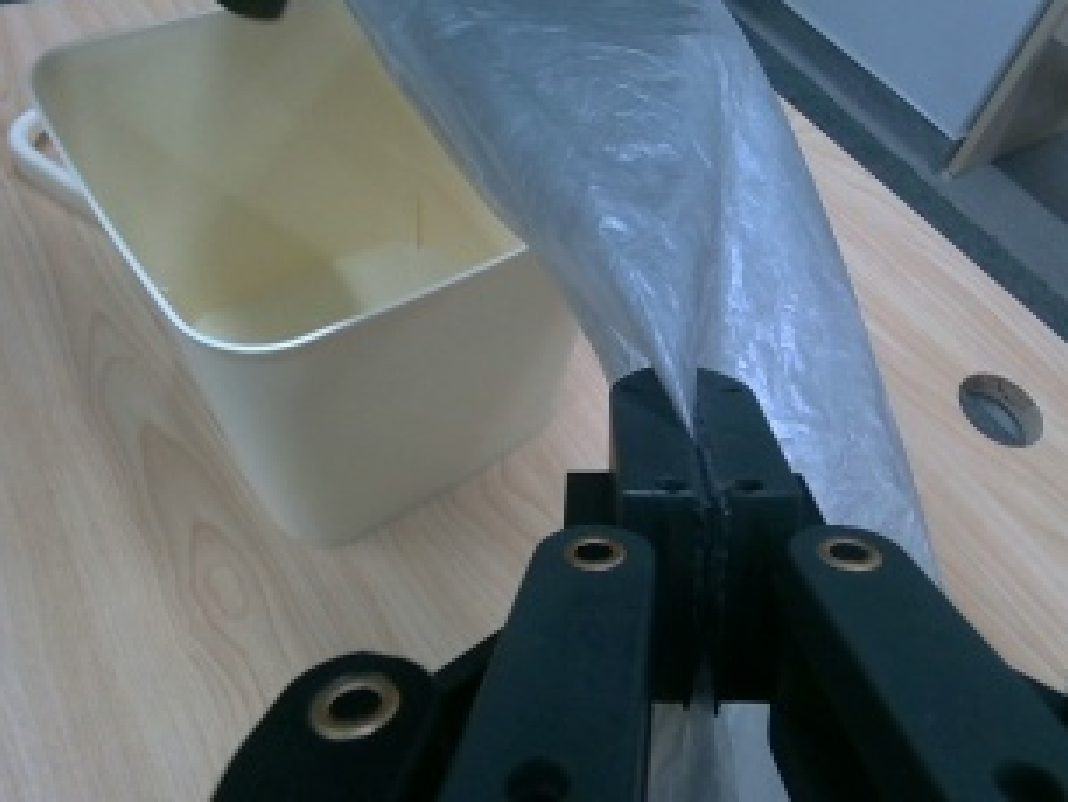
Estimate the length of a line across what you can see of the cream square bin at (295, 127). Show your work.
Actual span ~ 20.2 cm
Opposite edges: (145, 31), (465, 473)
Span in the image = sqrt((465 - 145)**2 + (473 - 31)**2) = 546 px
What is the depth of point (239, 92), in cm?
30.4
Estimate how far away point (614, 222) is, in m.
0.113
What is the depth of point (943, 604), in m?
0.063
